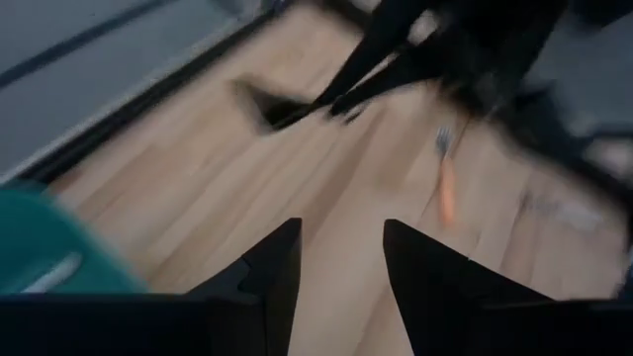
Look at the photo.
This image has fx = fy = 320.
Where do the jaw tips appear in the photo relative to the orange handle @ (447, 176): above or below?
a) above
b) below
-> b)
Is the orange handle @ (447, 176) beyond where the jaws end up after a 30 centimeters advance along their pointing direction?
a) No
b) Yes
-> b)
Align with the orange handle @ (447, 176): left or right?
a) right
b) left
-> a)
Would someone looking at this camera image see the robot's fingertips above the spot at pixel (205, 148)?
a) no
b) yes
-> a)
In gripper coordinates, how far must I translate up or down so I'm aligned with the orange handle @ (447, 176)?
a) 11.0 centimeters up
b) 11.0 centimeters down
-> b)
